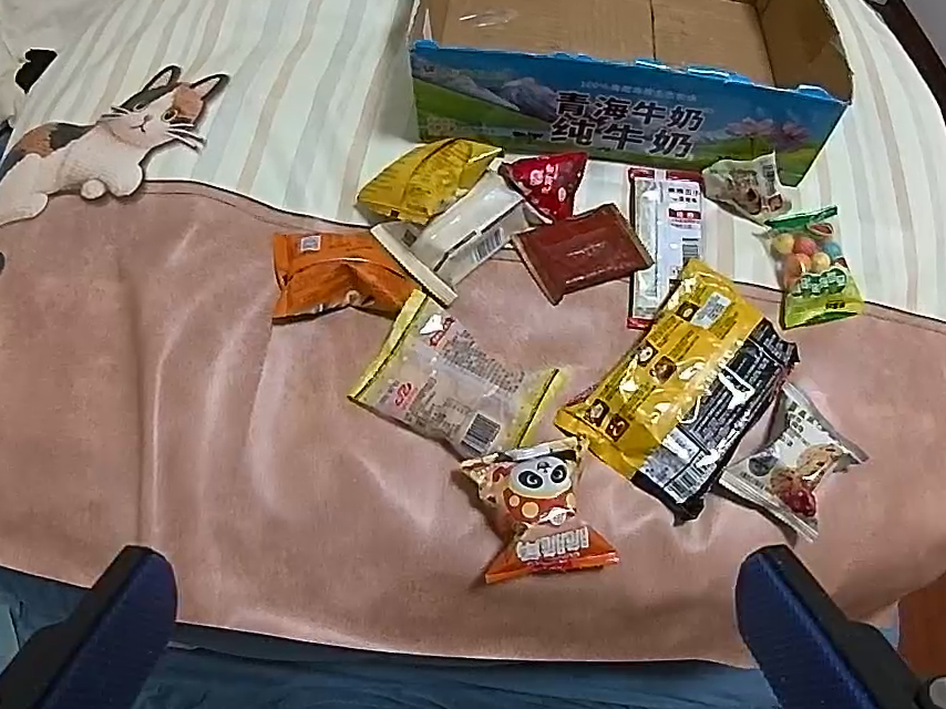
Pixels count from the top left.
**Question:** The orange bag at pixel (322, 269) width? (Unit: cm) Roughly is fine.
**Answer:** Looks like 7cm.

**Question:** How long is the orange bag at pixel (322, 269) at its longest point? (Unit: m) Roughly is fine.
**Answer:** About 0.11m, I think.

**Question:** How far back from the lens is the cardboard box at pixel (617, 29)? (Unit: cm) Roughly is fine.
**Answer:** 69cm from the camera.

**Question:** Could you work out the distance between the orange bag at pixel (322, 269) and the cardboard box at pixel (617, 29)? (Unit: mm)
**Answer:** Straight line: 439mm.

